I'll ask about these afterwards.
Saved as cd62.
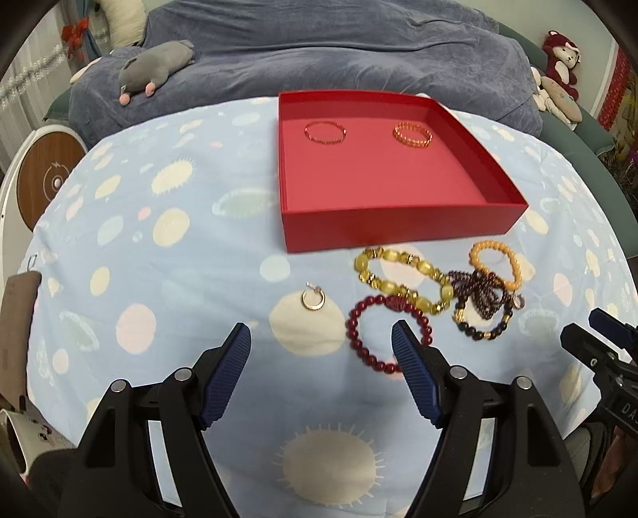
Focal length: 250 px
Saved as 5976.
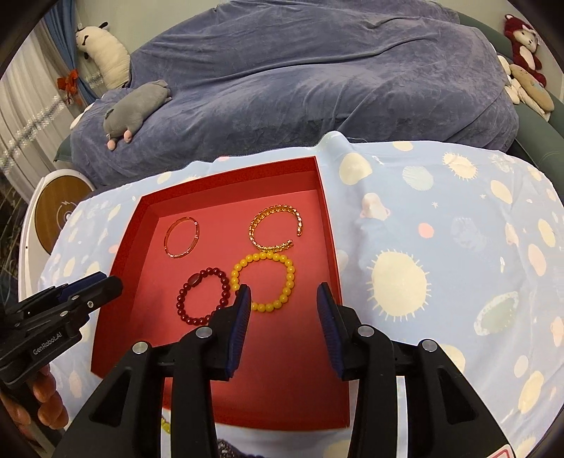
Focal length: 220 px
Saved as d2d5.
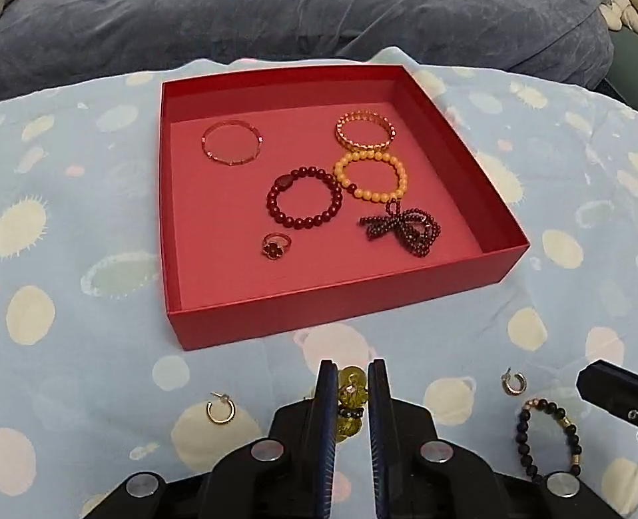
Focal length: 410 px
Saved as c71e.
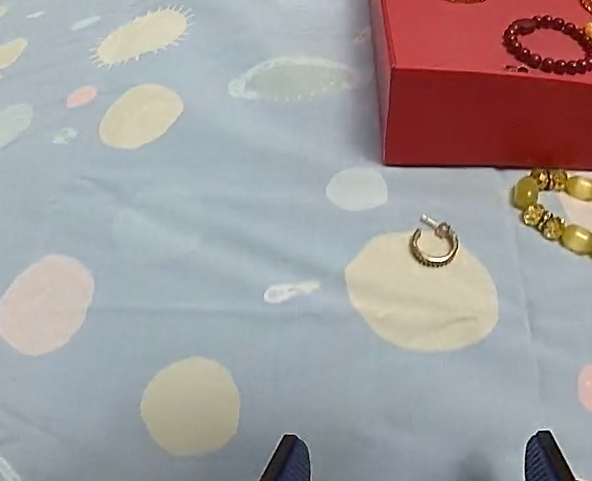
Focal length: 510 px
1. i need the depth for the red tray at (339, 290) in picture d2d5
23.4 centimeters
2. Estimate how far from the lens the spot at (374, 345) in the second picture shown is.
6.8 centimeters
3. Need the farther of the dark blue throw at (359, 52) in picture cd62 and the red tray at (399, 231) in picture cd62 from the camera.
the dark blue throw
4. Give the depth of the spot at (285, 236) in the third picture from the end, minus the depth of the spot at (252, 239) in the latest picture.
3.5 centimeters
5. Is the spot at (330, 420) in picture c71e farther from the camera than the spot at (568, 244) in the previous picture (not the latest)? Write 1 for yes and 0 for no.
0
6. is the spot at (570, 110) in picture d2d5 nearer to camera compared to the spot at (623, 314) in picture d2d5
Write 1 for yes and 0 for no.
0
